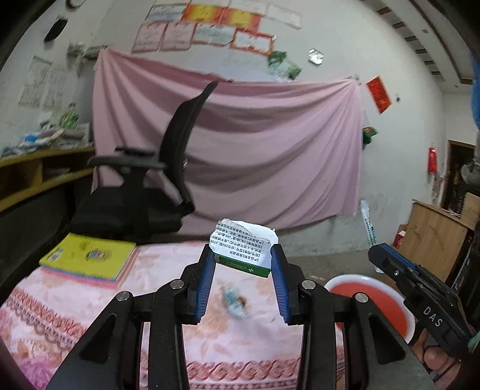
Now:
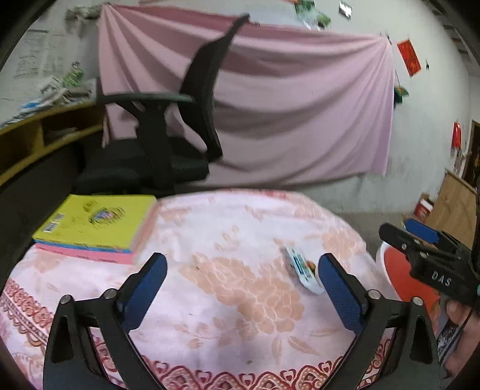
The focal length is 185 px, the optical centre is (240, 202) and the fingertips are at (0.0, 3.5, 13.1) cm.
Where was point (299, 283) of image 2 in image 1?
[227, 310]
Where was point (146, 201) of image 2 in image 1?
[128, 247]
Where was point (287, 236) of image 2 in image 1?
[228, 278]
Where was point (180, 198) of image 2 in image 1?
[153, 247]
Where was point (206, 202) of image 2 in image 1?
[171, 251]
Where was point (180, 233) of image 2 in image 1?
[150, 272]
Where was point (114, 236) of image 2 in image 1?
[104, 270]
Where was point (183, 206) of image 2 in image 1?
[154, 253]
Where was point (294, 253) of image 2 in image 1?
[229, 290]
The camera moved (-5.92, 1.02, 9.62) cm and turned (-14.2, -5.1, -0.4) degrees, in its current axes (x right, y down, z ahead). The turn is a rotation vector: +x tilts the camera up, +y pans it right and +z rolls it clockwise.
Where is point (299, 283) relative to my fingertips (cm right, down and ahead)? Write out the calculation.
In image 1: (227, 310)
Lens distortion: too large to triangulate
Estimated depth ≈ 18.2 cm
Right of the camera ≈ 6.4 cm
Down from the camera ≈ 8.9 cm
Offset = (right, down, depth) - fingertips = (6.4, 8.9, 18.2) - (0.0, 3.5, 13.1) = (6.4, 5.4, 5.1) cm
Is that point where the fingertips would close? no
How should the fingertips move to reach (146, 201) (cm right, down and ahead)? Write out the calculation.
In image 1: (128, 247)
Lens distortion: too large to triangulate
Estimated depth ≈ 27.3 cm
Right of the camera ≈ -15.4 cm
Down from the camera ≈ -0.2 cm
Offset = (right, down, depth) - fingertips = (-15.4, -0.2, 27.3) - (0.0, 3.5, 13.1) = (-15.4, -3.7, 14.2) cm
Is that point where the fingertips would close? no
